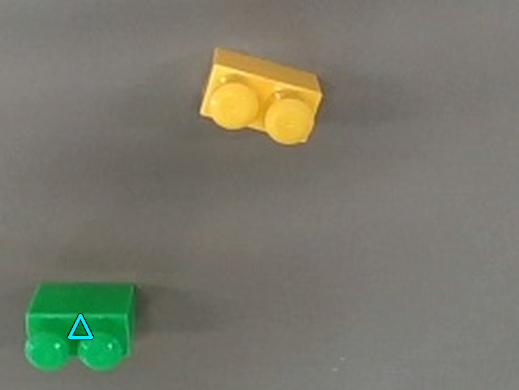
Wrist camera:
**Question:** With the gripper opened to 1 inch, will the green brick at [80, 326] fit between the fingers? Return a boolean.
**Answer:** False

